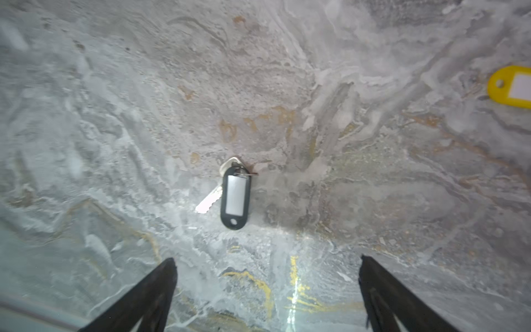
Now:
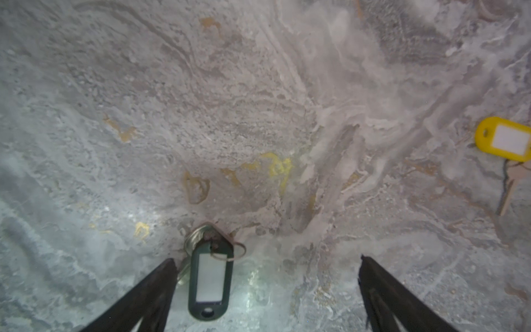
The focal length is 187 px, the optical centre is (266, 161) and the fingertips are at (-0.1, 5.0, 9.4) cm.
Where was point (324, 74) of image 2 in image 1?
[321, 44]
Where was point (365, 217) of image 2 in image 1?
[362, 163]
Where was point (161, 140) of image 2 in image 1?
[208, 99]
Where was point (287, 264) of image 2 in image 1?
[293, 196]
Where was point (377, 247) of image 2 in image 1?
[375, 193]
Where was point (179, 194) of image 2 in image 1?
[217, 135]
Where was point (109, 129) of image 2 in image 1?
[180, 93]
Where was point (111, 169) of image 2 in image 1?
[180, 117]
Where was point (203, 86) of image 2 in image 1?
[233, 62]
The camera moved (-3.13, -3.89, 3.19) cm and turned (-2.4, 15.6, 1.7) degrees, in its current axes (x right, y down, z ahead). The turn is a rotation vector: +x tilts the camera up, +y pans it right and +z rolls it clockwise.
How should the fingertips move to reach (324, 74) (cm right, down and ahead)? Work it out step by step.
In image 1: (321, 44)
Lens distortion: small
Corrected for the turn = (321, 44) rotated by (2.4, -15.6, -1.7) degrees = (266, 37)
Shift in x = 266 - 324 = -58 px
Pixels from centre = 266 - 266 = 0 px
Depth = (focal length · move right - pixels from centre · move ahead) / shift = (187 · (-3.13) - 0 · 3.19) / (-58) = (-585.31 - 0) / (-58) = -585.31 / (-58) = 10.1 cm
Right of the camera ≈ 3.1 cm
Down from the camera ≈ -4.4 cm
From the fingertips = (right, down, depth) - fingertips = (3.1, -4.4, 10.1) - (-0.1, 5.0, 9.4) = (3.2, -9.4, 0.7) cm
Is that point where the fingertips would close? no
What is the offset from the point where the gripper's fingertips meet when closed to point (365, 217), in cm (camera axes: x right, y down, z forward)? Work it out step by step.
In image 1: (362, 163)
Lens distortion: small
Corrected for the turn = (362, 163) rotated by (2.4, -15.6, -1.7) degrees = (304, 153)
Shift in y = 153 - 217 = -64 px
Pixels from centre = 153 - 161 = -8 px
Depth = (focal length · move down - pixels from centre · move ahead) / shift = (187 · (-3.89) - (-8) · 3.19) / (-64) = (-727.43 - (-25.52)) / (-64) = -701.91 / (-64) = 11.0 cm
Right of the camera ≈ 5.8 cm
Down from the camera ≈ 3.1 cm
From the fingertips = (right, down, depth) - fingertips = (5.8, 3.1, 11.0) - (-0.1, 5.0, 9.4) = (5.9, -1.9, 1.6) cm
Is that point where the fingertips would close? no
